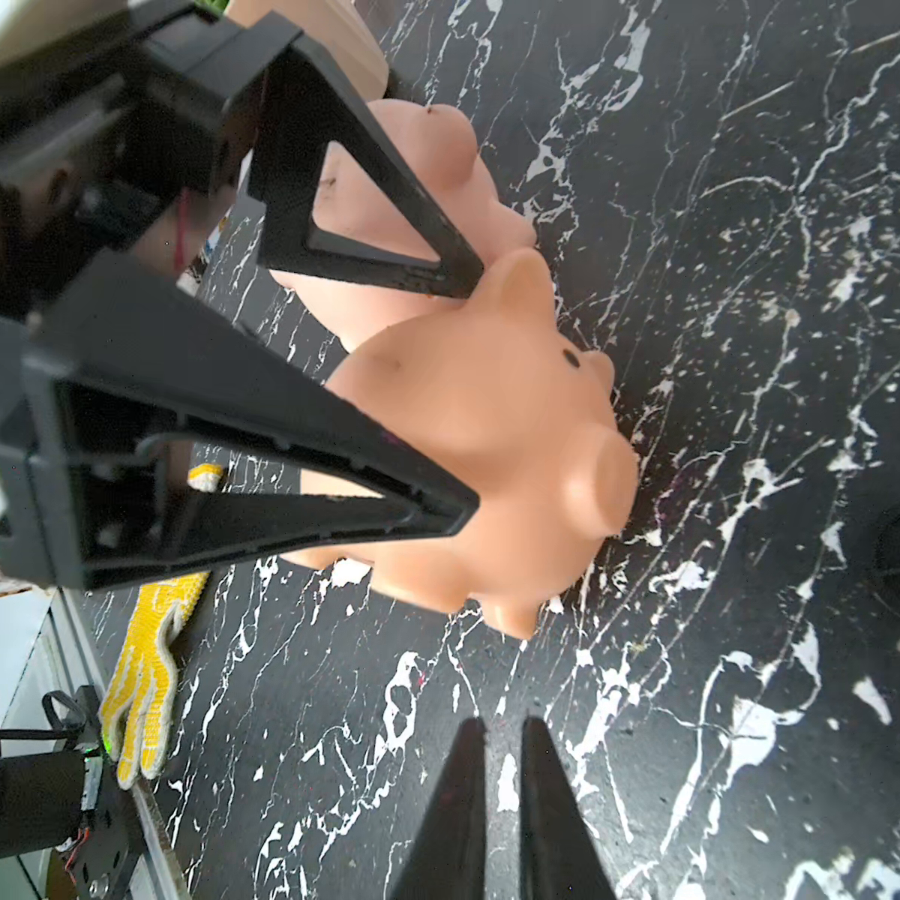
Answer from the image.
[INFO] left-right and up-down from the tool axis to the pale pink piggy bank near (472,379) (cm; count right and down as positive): -1.0, -4.4
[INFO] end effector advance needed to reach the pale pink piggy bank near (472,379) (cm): 6.7
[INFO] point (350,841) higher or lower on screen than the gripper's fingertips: lower
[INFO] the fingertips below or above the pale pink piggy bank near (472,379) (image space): below
